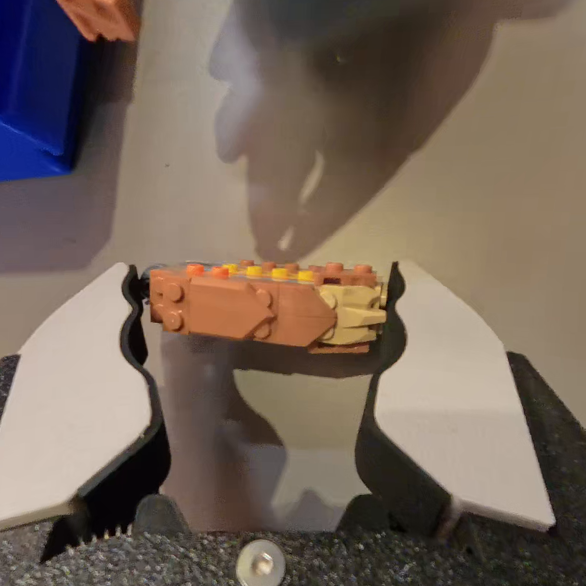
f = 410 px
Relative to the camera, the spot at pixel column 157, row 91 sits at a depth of 18.5 cm.
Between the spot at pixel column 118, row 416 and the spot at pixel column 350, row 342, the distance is 6.3 cm.
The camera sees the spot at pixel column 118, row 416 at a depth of 7.2 cm.
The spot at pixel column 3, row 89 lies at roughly 13.3 cm from the camera.
